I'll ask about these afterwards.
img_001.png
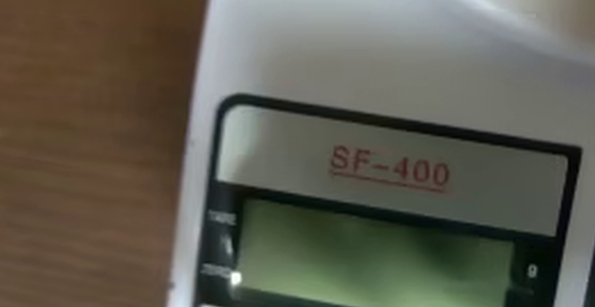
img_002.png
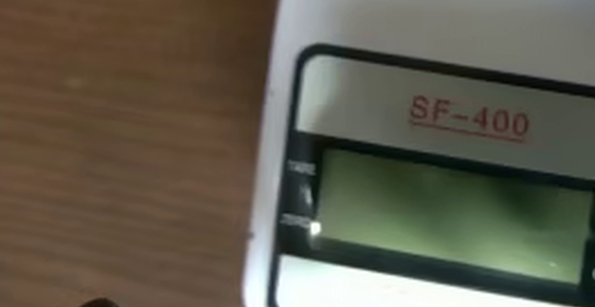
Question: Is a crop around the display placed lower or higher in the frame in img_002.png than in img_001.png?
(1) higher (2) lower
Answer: 1

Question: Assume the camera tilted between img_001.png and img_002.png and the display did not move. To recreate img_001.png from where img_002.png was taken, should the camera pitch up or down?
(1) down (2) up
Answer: 2

